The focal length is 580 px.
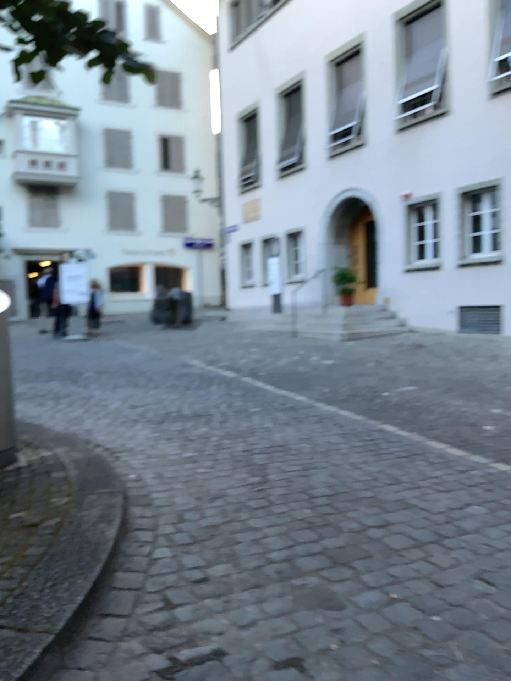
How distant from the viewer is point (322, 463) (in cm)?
428

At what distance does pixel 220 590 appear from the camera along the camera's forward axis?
2.40 m

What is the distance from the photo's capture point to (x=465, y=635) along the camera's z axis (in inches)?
85.0

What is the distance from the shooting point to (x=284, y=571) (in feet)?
8.48

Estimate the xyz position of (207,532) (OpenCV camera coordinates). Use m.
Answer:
(-0.24, 1.02, 2.96)

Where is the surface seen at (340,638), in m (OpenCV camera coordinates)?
(0.31, 1.11, 2.10)

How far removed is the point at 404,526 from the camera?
10.3 feet

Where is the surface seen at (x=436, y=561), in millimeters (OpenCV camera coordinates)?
(864, 1083, 2744)

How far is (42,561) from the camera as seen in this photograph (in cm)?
238

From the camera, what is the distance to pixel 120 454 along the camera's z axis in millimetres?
4102

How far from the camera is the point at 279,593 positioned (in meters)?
2.40

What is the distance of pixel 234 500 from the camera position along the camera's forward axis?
344 centimetres

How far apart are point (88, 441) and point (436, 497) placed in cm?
247

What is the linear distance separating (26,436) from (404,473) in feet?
9.02

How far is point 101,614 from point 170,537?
28.7 inches
